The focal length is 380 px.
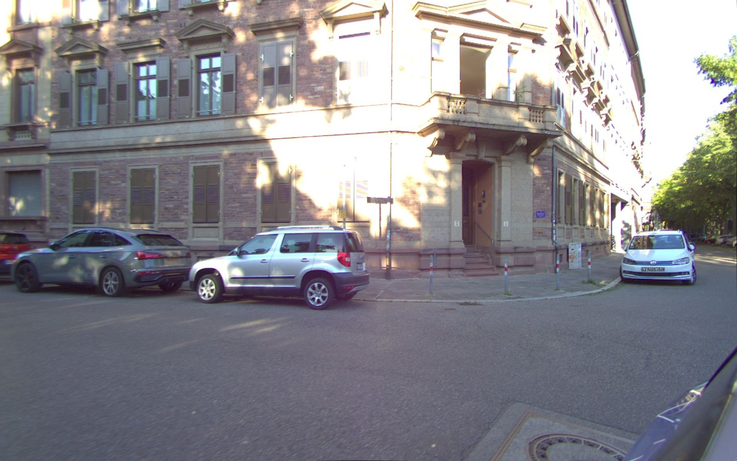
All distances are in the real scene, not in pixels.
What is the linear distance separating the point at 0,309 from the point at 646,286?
15278 millimetres

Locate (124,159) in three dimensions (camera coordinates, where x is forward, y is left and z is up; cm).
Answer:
(1475, 927, 247)

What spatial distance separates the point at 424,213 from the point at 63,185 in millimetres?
14533

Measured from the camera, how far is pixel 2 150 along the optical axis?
53.3 ft

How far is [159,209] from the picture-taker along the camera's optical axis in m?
14.4

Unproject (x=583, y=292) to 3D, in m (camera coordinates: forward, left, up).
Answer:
(10.00, -5.77, -1.68)

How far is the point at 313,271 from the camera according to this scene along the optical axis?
796 centimetres

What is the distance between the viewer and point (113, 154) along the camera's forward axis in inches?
585

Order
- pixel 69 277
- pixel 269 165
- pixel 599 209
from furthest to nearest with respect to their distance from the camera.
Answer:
pixel 599 209
pixel 269 165
pixel 69 277

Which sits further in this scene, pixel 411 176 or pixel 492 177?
pixel 492 177

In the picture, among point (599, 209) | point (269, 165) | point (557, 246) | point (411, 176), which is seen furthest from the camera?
point (599, 209)

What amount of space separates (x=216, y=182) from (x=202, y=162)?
3.02 feet

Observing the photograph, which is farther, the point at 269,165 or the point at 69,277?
the point at 269,165

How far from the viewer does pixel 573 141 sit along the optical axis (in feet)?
54.2

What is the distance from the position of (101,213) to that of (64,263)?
21.9 ft

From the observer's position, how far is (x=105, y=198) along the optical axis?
14976mm

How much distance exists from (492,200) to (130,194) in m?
13.6

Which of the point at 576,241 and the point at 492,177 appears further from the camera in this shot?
the point at 576,241

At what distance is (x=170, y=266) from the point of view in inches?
364

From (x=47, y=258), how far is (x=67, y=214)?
743 centimetres

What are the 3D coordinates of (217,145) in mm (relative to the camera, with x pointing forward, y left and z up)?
(13733, 5285, 2787)

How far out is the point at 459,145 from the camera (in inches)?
489

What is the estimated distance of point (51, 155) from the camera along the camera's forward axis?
15.6 m
